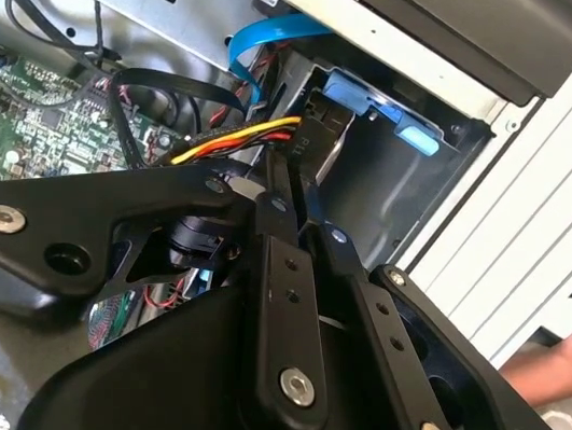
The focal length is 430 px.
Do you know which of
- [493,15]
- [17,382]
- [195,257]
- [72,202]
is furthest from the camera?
[493,15]

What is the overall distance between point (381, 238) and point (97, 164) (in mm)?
203

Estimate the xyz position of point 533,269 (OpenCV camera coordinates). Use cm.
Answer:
(22.8, 5.0, 40.3)

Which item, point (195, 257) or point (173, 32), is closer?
point (195, 257)

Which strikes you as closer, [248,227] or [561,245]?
[248,227]

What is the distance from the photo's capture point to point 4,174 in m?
0.287

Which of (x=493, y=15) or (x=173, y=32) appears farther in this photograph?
(x=173, y=32)

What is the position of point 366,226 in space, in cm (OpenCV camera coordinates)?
(4.0, 0.6, 21.5)

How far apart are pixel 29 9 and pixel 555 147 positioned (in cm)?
39.1

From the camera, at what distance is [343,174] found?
10.16 inches

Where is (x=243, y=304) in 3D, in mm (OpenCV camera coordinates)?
(-9, 18, 88)

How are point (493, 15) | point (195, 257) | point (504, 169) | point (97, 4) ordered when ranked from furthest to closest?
point (504, 169) → point (97, 4) → point (493, 15) → point (195, 257)

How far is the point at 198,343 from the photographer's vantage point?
7.4 centimetres

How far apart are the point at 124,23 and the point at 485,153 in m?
0.230

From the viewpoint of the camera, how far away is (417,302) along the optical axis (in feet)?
0.376

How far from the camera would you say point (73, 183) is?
0.084 metres

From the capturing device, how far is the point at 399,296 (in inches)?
4.50

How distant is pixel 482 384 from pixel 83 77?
274 millimetres

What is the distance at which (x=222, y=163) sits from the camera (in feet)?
0.495

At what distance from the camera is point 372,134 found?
9.68 inches

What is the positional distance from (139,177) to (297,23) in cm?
7.8

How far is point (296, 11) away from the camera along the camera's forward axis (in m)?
0.150

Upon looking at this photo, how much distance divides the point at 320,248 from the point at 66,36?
0.240m
